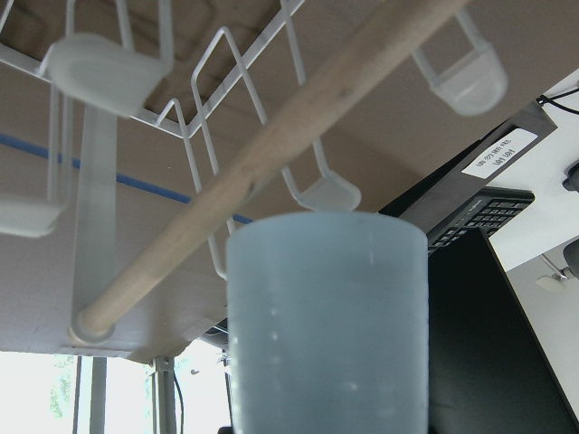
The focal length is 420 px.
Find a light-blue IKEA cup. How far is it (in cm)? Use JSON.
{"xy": [328, 287], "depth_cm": 10.3}
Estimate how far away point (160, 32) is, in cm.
25.9
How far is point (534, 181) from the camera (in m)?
0.703
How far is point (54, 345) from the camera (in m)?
0.593
